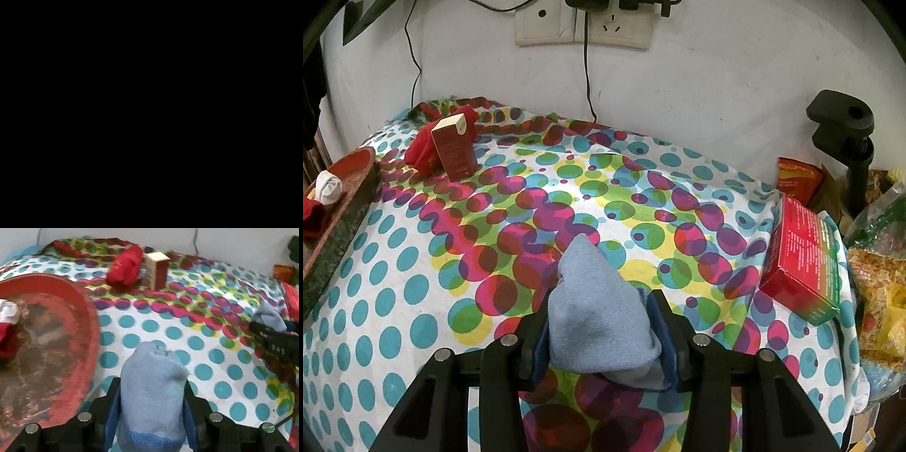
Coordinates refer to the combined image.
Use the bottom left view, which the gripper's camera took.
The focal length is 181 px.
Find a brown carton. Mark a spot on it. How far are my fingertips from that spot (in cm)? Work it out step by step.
Where the fingertips would meet: pixel (149, 381), depth ~ 13.1 cm
Brown carton: pixel (157, 269), depth ~ 27.5 cm
Ahead = object depth - fingertip depth = 27.5 - 13.1 = 14.4 cm
Right of the fingertips ~ 1.3 cm
Down from the fingertips ~ -13.8 cm
Total distance = sqrt(ahead**2 + right**2 + down**2) = sqrt(14.4**2 + 1.3**2 + (-13.8)**2) = 20.0 cm
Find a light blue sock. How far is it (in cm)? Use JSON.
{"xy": [152, 395], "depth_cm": 8.8}
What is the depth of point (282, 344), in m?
0.169
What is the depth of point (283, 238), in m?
0.326
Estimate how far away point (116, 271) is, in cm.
27.6
